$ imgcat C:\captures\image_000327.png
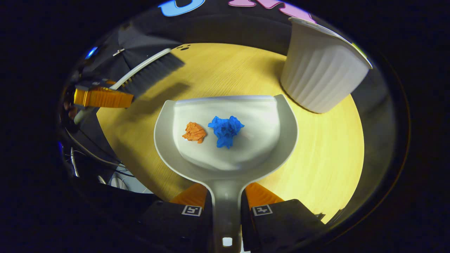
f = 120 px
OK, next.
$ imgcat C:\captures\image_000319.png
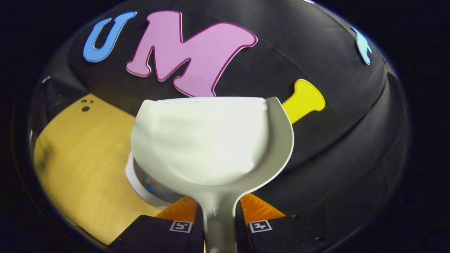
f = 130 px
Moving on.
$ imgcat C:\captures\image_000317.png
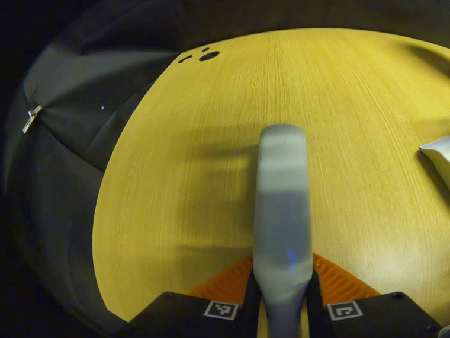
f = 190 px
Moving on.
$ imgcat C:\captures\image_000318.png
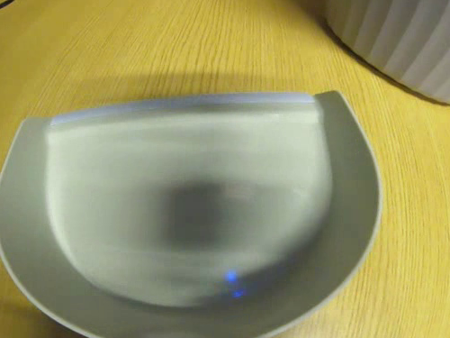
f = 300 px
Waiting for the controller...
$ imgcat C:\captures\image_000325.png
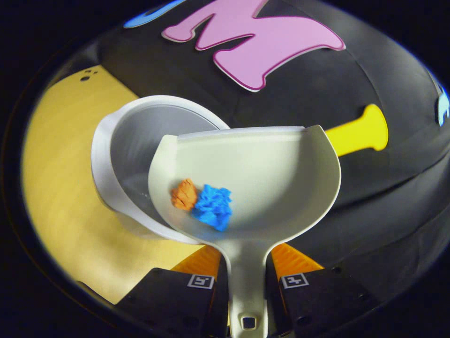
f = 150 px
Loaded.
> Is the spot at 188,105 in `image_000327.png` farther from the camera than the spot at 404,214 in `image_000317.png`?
Yes.
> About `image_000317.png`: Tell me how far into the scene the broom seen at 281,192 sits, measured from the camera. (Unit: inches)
4.6 in.
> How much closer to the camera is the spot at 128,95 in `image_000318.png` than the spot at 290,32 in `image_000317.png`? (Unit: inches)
5.8 in.
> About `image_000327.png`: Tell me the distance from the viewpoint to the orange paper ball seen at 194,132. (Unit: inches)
6.8 in.
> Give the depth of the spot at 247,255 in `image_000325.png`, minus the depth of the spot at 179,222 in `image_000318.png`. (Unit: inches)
-2.4 in.
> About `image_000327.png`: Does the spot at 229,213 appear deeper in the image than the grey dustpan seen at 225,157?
No.
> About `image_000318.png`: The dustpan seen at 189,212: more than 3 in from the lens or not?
Yes.
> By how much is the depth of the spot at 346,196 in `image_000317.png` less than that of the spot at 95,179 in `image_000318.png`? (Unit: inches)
1.0 in.
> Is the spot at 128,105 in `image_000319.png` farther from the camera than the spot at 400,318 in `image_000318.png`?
Yes.
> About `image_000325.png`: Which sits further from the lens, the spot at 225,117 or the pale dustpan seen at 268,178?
The spot at 225,117.
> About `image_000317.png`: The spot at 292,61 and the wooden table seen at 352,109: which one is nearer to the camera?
The wooden table seen at 352,109.
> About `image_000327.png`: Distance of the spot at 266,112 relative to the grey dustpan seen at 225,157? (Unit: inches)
4.3 in.
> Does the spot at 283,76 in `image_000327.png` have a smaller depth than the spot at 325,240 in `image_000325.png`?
Yes.
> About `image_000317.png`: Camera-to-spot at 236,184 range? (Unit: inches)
7.3 in.
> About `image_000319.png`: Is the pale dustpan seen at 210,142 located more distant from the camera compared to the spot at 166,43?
No.
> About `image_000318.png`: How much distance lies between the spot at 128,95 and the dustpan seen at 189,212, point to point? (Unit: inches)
4.3 in.
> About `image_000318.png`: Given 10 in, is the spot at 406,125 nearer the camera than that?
Yes.
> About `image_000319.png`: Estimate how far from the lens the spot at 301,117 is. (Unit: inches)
13.1 in.
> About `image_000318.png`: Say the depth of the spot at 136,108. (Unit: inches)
6.6 in.
